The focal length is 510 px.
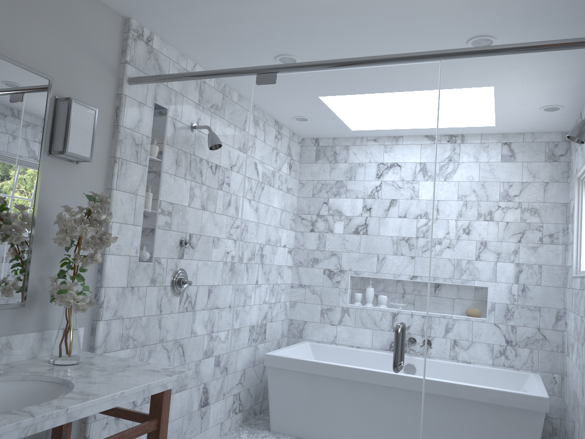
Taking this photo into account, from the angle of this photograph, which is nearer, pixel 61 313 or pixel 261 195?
pixel 61 313

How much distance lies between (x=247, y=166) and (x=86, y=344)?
4309mm

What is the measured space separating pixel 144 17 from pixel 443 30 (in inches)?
58.8

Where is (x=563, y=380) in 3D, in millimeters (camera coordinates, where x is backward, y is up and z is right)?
(-5342, -1702, 2858)

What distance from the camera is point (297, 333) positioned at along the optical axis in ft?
19.9

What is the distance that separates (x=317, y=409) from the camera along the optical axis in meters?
4.88

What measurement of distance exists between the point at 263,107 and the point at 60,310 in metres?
5.17

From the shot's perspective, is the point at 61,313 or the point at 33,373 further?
the point at 61,313

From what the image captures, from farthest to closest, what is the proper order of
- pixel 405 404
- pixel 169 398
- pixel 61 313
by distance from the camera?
pixel 405 404 → pixel 61 313 → pixel 169 398

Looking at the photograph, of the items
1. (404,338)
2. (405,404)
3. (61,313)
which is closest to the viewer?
(61,313)

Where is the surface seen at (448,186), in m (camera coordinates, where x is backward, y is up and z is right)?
(-6.56, 0.43, 2.02)

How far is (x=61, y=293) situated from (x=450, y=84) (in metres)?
5.47

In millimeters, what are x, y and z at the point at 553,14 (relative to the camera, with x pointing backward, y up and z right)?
(-2247, 911, 1157)

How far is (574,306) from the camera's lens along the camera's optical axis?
532 centimetres

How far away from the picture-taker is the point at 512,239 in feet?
20.0

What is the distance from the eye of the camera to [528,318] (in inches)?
222

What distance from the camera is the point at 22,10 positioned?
2058mm

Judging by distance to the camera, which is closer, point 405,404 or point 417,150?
point 405,404

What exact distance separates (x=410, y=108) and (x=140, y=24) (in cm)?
505

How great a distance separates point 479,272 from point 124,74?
15.6ft

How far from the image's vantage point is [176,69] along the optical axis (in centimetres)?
296

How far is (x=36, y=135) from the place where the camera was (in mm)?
2111

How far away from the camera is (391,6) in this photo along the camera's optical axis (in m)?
2.29
